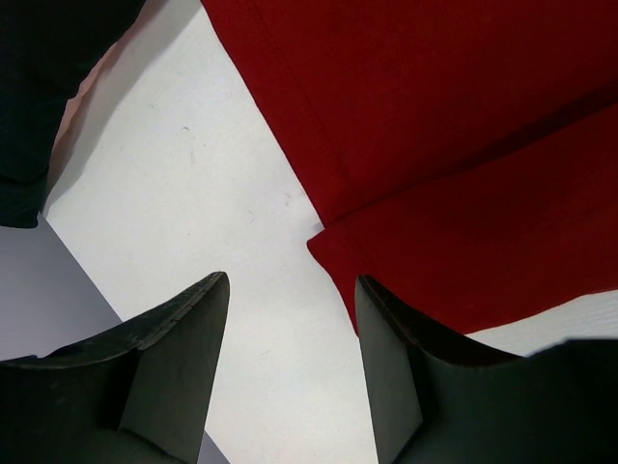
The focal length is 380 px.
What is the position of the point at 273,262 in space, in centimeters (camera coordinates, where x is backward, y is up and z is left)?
(-24.2, -1.5, 2.0)

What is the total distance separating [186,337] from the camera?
0.100 m

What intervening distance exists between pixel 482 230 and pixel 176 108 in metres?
0.183

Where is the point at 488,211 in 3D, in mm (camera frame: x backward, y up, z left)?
(-169, 12, -82)

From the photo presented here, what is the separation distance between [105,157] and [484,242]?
0.829 feet

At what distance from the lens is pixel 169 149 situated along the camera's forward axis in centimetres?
24.1

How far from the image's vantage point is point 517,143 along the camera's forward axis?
0.156 m

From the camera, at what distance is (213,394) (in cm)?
33.3

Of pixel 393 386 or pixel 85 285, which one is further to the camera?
pixel 85 285

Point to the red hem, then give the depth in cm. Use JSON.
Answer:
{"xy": [387, 261], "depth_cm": 19.9}

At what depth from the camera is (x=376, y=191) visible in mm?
190

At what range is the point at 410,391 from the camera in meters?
0.072

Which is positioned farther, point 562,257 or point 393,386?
point 562,257

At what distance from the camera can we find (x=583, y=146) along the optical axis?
144 millimetres

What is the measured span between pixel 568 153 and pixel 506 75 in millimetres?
39

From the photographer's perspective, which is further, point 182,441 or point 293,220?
point 293,220

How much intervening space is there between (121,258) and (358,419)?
0.225 m

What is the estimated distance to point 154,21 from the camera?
20.9 cm
